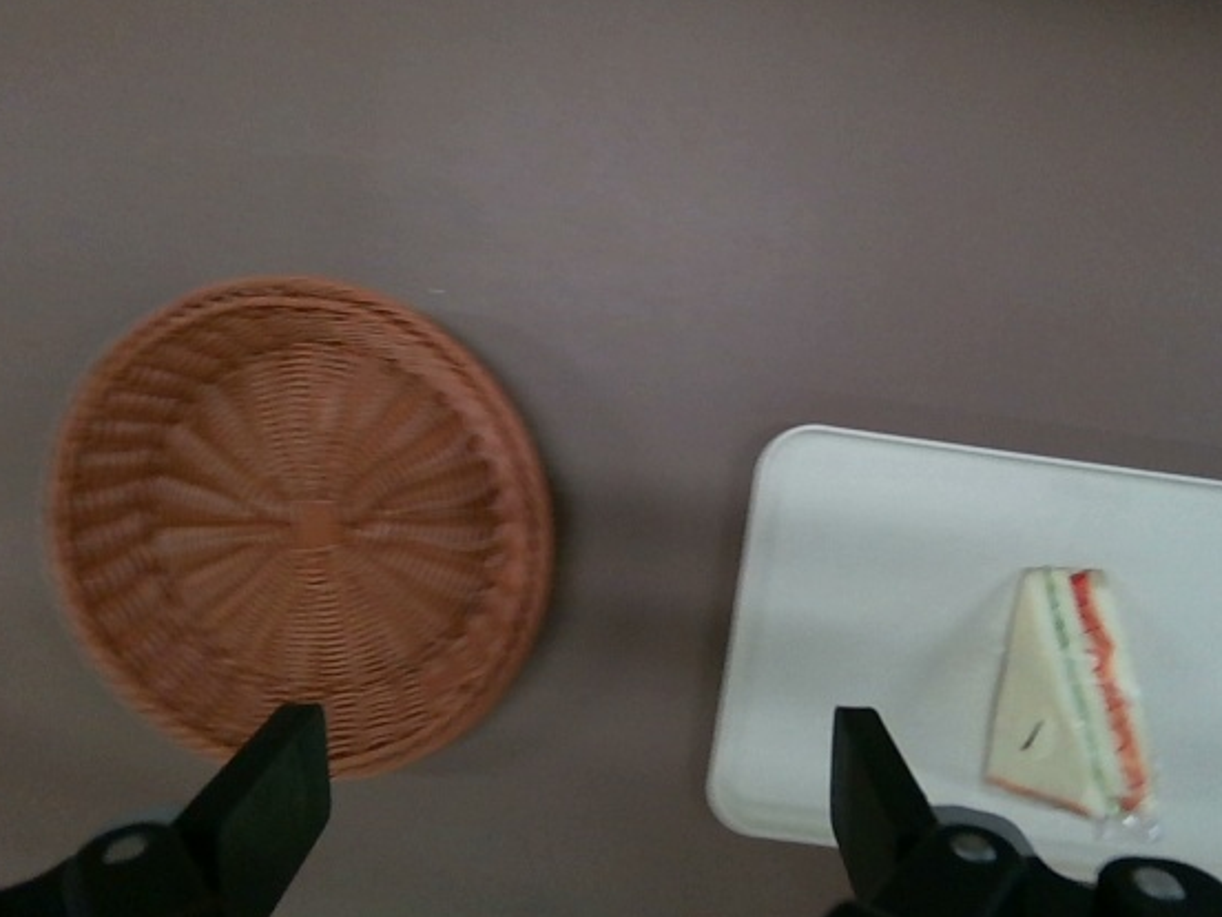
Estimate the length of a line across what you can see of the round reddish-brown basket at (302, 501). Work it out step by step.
Physical size: about 28.9 cm
Edge pixels: (54, 486), (549, 559)
Size in pixels = sqrt((549 - 54)^2 + (559 - 486)^2) = 500 px
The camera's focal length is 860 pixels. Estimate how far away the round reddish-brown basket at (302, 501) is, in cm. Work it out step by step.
Depth = focal length * physical size / size in pixels = 860 * 28.9 / 500 = 49.7 cm
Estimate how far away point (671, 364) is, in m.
0.523
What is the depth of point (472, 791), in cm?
55.6
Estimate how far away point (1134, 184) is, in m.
0.503
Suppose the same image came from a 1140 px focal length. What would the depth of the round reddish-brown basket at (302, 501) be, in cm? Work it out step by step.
Depth = focal length * physical size / size in pixels = 1140 * 28.9 / 500 = 65.9 cm
